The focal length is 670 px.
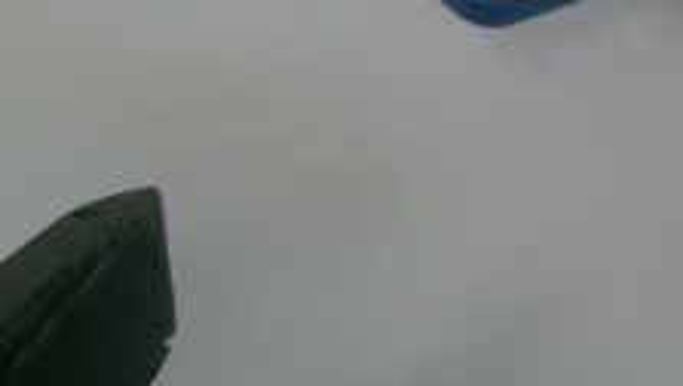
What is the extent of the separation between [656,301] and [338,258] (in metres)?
0.086

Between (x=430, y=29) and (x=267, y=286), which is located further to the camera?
(x=430, y=29)

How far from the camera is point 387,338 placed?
0.164m

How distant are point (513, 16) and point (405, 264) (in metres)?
0.128

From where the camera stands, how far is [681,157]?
8.20 inches

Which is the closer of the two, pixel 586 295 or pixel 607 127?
pixel 586 295

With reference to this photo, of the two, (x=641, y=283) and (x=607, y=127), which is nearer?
(x=641, y=283)

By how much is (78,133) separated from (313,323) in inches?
3.94

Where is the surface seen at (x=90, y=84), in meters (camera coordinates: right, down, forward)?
(-0.083, -0.036, 0.227)

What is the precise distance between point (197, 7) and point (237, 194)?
10.0cm

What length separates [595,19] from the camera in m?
0.262

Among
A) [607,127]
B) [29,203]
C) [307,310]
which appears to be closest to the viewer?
[307,310]

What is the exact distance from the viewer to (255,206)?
0.192m

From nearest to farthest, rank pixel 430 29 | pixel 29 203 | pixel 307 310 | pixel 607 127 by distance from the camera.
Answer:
pixel 307 310
pixel 29 203
pixel 607 127
pixel 430 29

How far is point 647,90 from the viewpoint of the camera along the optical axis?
0.232m

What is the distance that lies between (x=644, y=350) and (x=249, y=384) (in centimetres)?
9.7

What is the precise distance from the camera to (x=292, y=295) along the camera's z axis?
0.172m

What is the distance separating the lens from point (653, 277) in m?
0.177

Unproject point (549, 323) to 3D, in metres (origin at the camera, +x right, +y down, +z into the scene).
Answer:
(0.054, 0.033, 0.167)

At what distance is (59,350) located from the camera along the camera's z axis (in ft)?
0.234

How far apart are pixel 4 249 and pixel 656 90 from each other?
0.215 metres

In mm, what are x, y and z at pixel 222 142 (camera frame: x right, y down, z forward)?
(-36, -16, 209)

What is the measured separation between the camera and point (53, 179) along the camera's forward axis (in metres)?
0.199
